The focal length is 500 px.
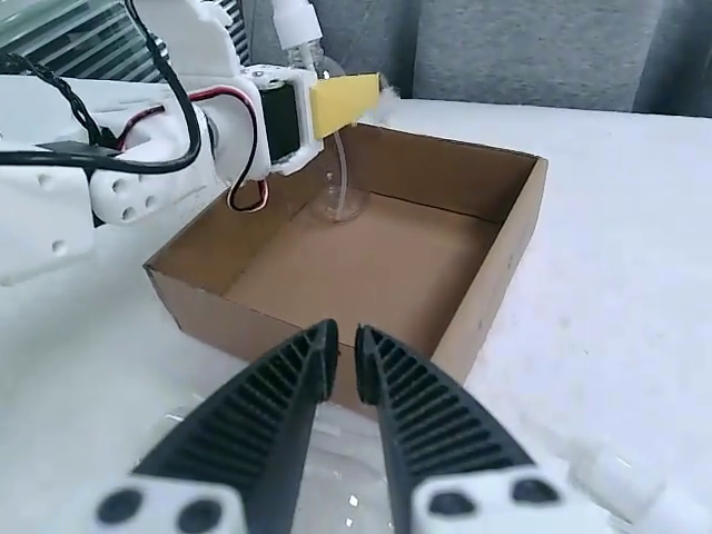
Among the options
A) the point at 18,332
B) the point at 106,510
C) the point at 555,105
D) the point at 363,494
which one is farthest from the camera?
the point at 555,105

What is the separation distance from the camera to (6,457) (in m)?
0.243

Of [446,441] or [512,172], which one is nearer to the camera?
[446,441]

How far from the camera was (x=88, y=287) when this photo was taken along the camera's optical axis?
329 mm

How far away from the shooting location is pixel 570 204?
35.1 centimetres

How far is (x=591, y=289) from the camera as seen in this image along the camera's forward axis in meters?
0.293

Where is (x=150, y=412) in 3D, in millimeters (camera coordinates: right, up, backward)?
(-109, -73, -255)

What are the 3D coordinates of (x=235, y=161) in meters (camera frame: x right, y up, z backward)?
(-0.058, 0.047, -0.223)

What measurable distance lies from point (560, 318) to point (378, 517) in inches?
5.76

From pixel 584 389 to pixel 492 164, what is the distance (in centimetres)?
14.2

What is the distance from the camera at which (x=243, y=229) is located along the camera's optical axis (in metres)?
0.313

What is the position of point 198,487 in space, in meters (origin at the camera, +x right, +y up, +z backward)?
(-0.025, -0.033, -0.076)

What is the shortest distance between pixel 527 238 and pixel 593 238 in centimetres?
4.7

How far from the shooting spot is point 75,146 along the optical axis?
17.3 centimetres

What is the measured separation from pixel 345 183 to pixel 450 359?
0.603 ft

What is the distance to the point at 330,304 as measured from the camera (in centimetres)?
29.7

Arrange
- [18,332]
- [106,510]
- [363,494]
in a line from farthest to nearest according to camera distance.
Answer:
[18,332], [363,494], [106,510]

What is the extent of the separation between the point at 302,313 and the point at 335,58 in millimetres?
389

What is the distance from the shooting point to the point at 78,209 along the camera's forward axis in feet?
0.538

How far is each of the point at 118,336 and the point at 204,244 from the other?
0.252 ft

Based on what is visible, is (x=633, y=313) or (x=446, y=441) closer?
(x=446, y=441)

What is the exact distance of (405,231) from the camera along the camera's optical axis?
0.338 meters

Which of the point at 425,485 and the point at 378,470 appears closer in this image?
the point at 425,485
